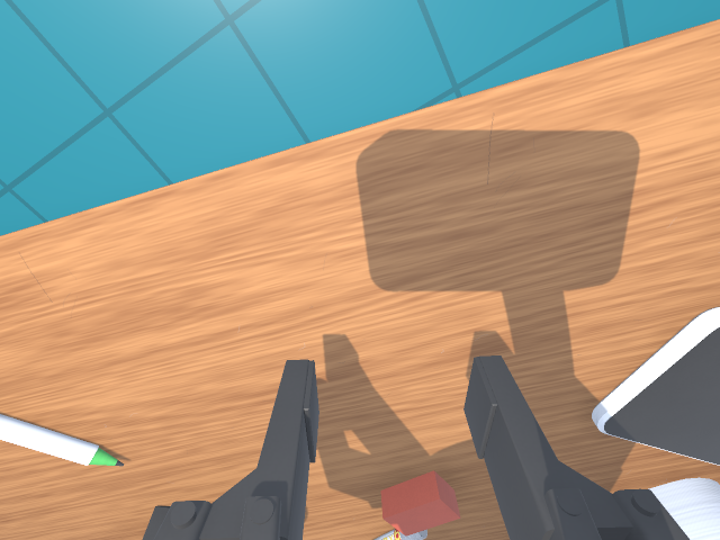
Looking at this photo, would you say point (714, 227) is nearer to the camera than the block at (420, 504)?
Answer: Yes
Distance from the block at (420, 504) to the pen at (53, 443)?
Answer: Approximately 17.2 cm.
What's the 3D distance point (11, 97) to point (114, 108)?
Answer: Roughly 2.6 cm in a straight line.
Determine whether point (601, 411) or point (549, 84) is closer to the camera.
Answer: Should be point (549, 84).
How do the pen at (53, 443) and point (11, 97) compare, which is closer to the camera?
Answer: It looks like point (11, 97) is nearer.
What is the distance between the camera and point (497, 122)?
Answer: Roughly 11.0 cm from the viewpoint.
